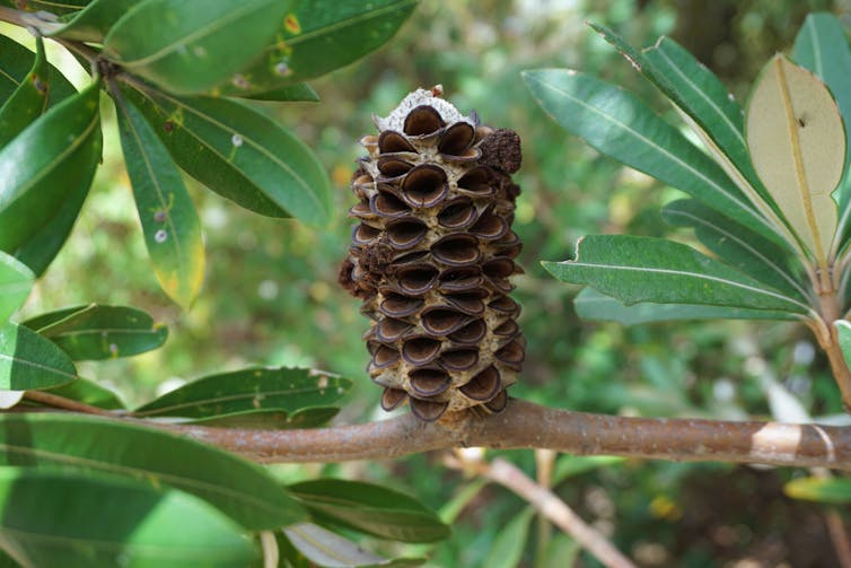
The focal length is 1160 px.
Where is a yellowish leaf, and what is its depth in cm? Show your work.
Location: (797, 149)
Edge pixels: (779, 54), (822, 264)
Size in the image = √((822 − 779)² + (264 − 54)²) = 214 px
True size ≈ 7.8 cm
Distance from the camera = focal length × true size / size in the image = 1160 × 7.8 / 214 = 42.3 cm
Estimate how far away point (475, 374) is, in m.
0.440
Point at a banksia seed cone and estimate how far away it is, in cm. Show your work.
Location: (437, 259)
Edge pixels: (428, 92), (441, 414)
Size in the image = √((441 − 428)² + (414 − 92)²) = 322 px
True size ≈ 12.1 cm
Distance from the camera = focal length × true size / size in the image = 1160 × 12.1 / 322 = 43.6 cm
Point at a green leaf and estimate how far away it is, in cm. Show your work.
Location: (665, 276)
Edge pixels: (545, 262), (807, 307)
Size in the image = √((807 − 545)² + (307 − 262)²) = 266 px
True size ≈ 9.6 cm
Distance from the camera = focal length × true size / size in the image = 1160 × 9.6 / 266 = 41.9 cm
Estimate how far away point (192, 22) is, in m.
0.329
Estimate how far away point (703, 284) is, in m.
0.423
